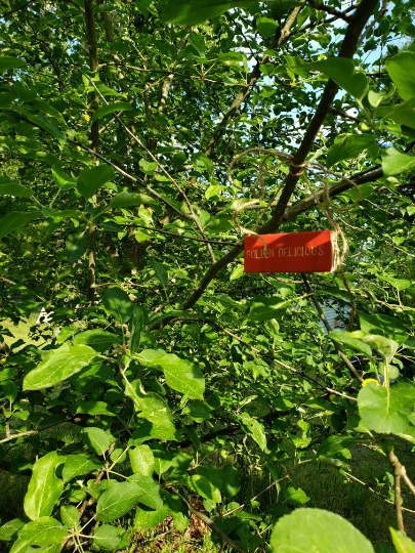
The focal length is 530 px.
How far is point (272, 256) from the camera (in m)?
0.668
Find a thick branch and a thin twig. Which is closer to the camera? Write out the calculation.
Thick branch: pixel (286, 216), depth ≈ 70.4 cm
Thin twig: pixel (398, 490), depth ≈ 49.2 cm
Depths: 49.2 < 70.4
Closer to the camera: thin twig
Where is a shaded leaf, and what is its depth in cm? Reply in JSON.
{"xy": [317, 534], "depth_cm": 37.9}
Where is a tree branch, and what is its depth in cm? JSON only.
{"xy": [329, 328], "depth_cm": 73.5}
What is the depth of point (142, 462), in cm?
77.5
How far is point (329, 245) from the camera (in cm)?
61.7
